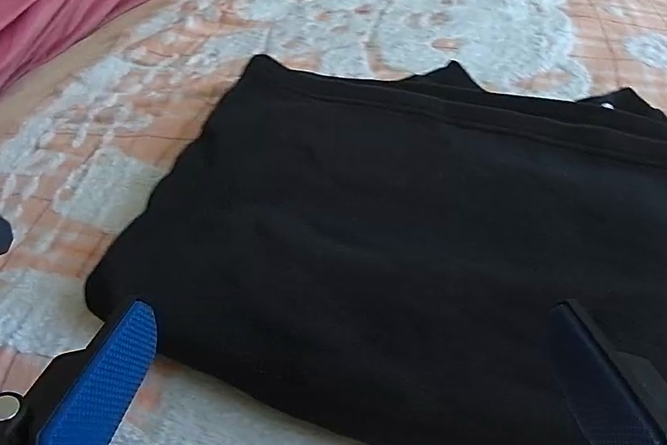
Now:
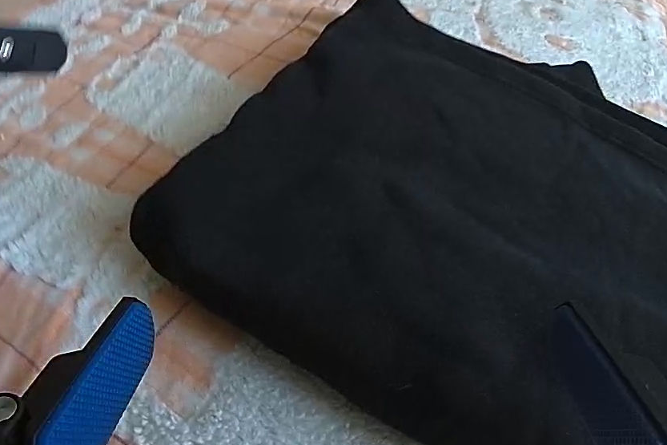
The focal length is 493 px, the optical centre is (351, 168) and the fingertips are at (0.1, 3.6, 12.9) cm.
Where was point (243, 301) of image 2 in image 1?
[166, 337]
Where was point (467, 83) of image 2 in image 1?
[338, 117]
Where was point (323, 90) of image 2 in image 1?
[211, 158]
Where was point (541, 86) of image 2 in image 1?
[405, 98]
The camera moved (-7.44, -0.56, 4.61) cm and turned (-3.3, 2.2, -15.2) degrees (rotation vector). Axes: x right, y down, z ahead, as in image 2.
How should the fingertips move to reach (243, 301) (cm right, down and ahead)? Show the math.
Same point in image 1: (166, 337)
Lens distortion: too large to triangulate
Depth ≈ 16.6 cm
Right of the camera ≈ -3.8 cm
Down from the camera ≈ 4.7 cm
Offset = (right, down, depth) − fingertips = (-3.8, 4.7, 16.6) − (0.1, 3.6, 12.9) = (-3.9, 1.1, 3.7) cm
Would closing now pinch that exact spot? no
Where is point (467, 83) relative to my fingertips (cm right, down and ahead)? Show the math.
Same point in image 1: (338, 117)
Lens distortion: small
Corrected for the turn = (338, 117) rotated by (3.3, -2.2, 15.2) degrees = (337, 84)
Shift in x = 337 − 467 = -130 px
Pixels from centre = 337 − 351 = -14 px
Depth = (focal length × move right − pixels from centre × move ahead) / shift = (493 × (-7.44) − (-14) × 4.61) / (-130) = (-3667.92 − (-64.54)) / (-130) = -3603.38 / (-130) = 27.7 cm
Right of the camera ≈ 6.7 cm
Down from the camera ≈ -4.9 cm
Offset = (right, down, depth) − fingertips = (6.7, -4.9, 27.7) − (0.1, 3.6, 12.9) = (6.6, -8.5, 14.8) cm
Would closing now pinch that exact spot? no
